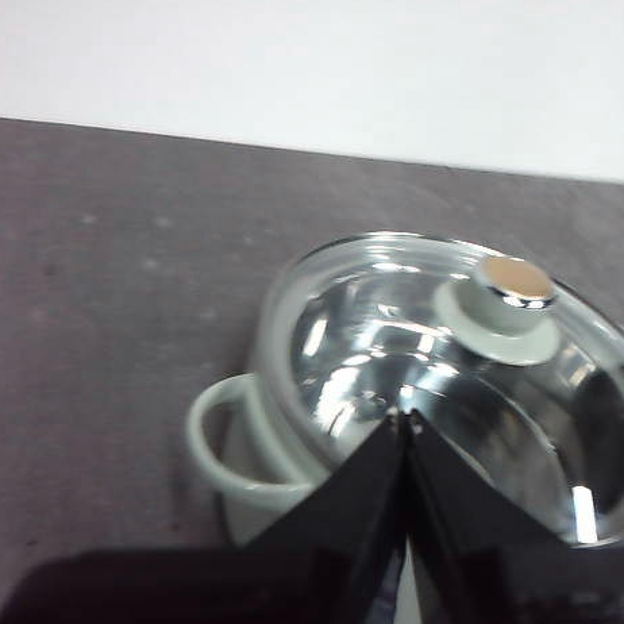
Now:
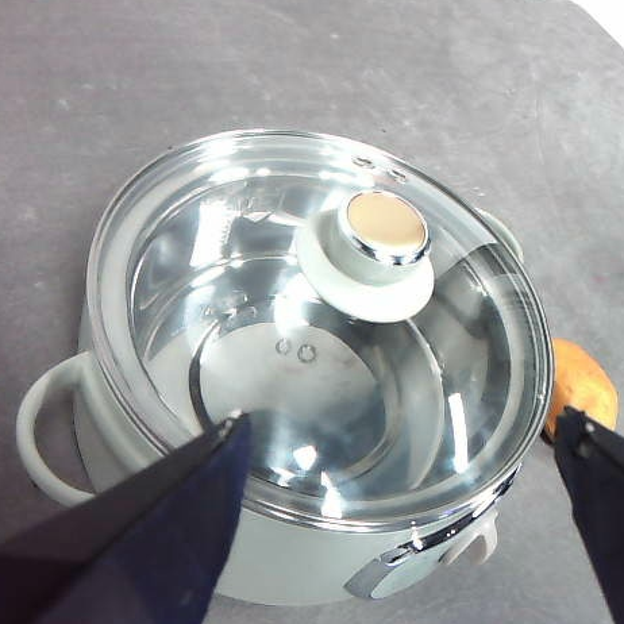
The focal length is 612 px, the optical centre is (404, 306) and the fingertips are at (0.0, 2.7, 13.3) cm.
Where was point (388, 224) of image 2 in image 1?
[519, 278]
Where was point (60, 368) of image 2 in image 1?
[228, 381]
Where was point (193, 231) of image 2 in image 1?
[348, 314]
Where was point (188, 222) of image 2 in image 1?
[345, 303]
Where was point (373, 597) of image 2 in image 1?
out of view
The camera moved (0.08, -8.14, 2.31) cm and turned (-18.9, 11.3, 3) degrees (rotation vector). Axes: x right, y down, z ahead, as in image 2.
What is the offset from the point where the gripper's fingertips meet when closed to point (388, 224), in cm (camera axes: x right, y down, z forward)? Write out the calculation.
Match in image 1: (519, 278)
Lens distortion: small
Corrected for the turn = (519, 278) rotated by (18.9, -11.3, -3) degrees = (393, 63)
Parallax in y = 63 - 224 = -161 px
Pixels from centre = 63 - 306 = -243 px
Depth = (focal length · move down - pixels from centre · move ahead) / parallax = (612 · (-8.14) - (-243) · 2.31) / (-161) = (-4981.68 - (-561.33)) / (-161) = -4420.35 / (-161) = 27.5 cm
Right of the camera = (x - centre x) · depth / focal length = (388 - 404) · 27.5 / 612 = -0.7 cm
Down from the camera = (y - centre y) · depth / focal length = (224 - 306) · 27.5 / 612 = -3.7 cm
From the fingertips = (right, down, depth) - fingertips = (-0.7, -3.7, 27.5) - (0.0, 2.7, 13.3) = (-0.7, -6.4, 14.2) cm
Between the fingers? no
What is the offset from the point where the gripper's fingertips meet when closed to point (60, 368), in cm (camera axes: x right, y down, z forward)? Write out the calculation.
Match in image 1: (228, 381)
Lens distortion: small
Corrected for the turn = (228, 381) rotated by (18.9, -11.3, -3) degrees = (83, 188)
Parallax in y = 188 - 368 = -180 px
Pixels from centre = 188 - 306 = -118 px
Depth = (focal length · move down - pixels from centre · move ahead) / parallax = (612 · (-8.14) - (-118) · 2.31) / (-180) = (-4981.68 - (-272.58)) / (-180) = -4709.1 / (-180) = 26.2 cm
Right of the camera = (x - centre x) · depth / focal length = (60 - 404) · 26.2 / 612 = -14.7 cm
Down from the camera = (y - centre y) · depth / focal length = (368 - 306) · 26.2 / 612 = 2.7 cm
From the fingertips = (right, down, depth) - fingertips = (-14.7, 2.7, 26.2) - (0.0, 2.7, 13.3) = (-14.7, 0.0, 12.9) cm
Between the fingers? no
